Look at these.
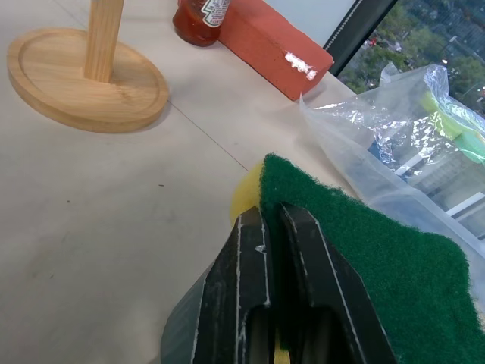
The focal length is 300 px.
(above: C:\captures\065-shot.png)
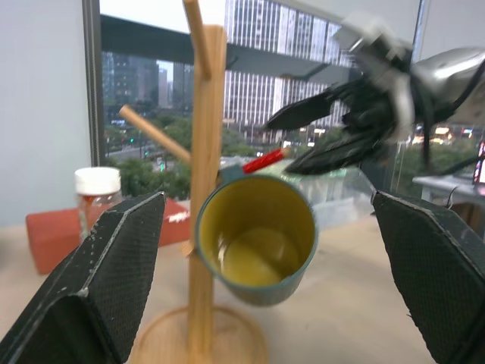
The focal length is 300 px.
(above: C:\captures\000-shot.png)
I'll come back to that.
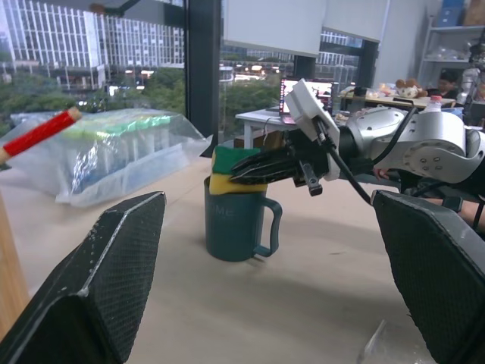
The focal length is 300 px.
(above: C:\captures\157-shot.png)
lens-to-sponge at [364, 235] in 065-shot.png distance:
11.1 centimetres
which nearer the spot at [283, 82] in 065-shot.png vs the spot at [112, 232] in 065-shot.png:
the spot at [112, 232] in 065-shot.png
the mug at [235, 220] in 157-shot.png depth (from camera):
34.5 centimetres
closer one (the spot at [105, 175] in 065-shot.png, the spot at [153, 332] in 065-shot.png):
the spot at [153, 332] in 065-shot.png
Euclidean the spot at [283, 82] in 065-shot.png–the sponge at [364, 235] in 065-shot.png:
33.8 centimetres
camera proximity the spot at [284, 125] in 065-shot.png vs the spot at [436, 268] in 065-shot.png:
the spot at [436, 268] in 065-shot.png
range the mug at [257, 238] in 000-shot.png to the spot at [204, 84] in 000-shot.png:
12.5 centimetres
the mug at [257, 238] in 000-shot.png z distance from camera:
24.1 centimetres
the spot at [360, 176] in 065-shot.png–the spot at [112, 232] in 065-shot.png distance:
25.5 centimetres
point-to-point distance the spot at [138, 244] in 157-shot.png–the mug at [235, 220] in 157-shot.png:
26.9 centimetres
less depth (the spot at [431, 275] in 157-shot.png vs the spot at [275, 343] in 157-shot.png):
the spot at [431, 275] in 157-shot.png
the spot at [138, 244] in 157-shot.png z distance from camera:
7.7 centimetres
